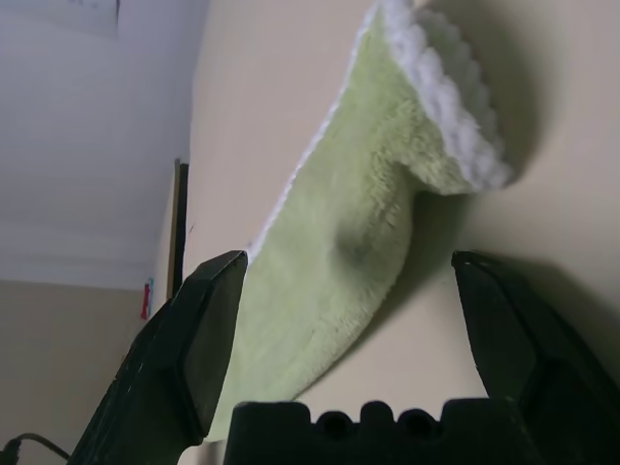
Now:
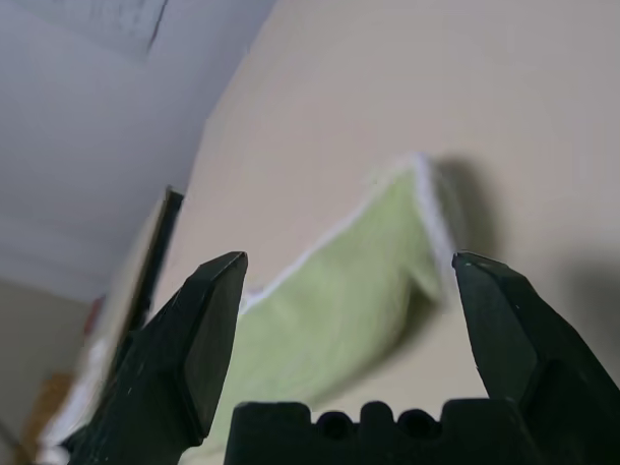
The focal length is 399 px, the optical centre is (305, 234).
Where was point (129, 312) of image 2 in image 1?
[170, 291]
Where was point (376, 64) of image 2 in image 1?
out of view
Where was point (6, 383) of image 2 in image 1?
[86, 375]
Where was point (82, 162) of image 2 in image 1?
[91, 155]
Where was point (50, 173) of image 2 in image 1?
[65, 174]
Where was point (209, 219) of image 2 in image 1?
[210, 179]
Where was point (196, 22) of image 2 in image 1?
out of view
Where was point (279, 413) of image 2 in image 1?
on the gripper
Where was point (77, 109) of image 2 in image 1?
[69, 102]
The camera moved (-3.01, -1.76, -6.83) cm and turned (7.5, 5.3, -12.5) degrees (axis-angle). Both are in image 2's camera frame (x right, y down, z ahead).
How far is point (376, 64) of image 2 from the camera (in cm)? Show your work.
Same point in image 1: out of view, so can't triangulate
Depth: about 36.8 cm
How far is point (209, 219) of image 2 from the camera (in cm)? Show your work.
Same point in image 1: (210, 179)
Lens distortion: small
Corrected for the turn = (210, 179) rotated by (-7.5, -5.3, 12.5) degrees = (181, 207)
Parallax in x = 181 - 209 = -28 px
Pixels from centre = 181 - 305 = -124 px
Depth = (focal length * move right - pixels from centre * move ahead) / parallax = (399 * (-3.01) - (-124) * (-6.83)) / (-28) = (-1200.99 - 846.92) / (-28) = -2047.91 / (-28) = 73.1 cm
